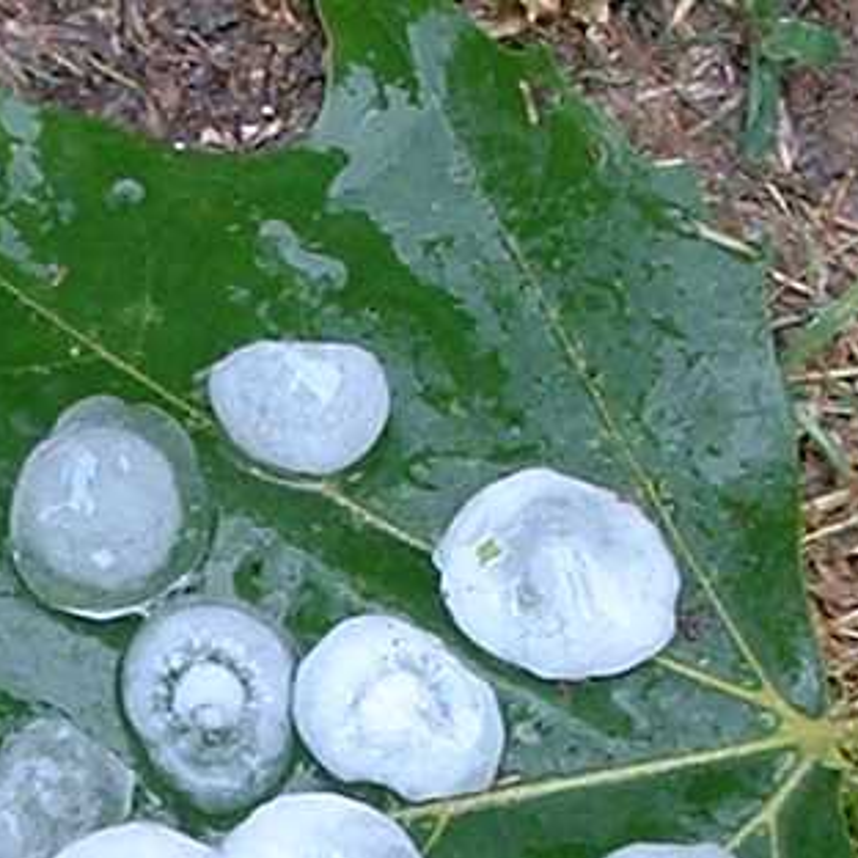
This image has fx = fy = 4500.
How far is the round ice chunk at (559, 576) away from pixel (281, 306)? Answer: Approximately 1.2in.
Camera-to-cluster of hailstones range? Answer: Approximately 13.9in.
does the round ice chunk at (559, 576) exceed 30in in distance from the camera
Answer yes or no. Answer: No.
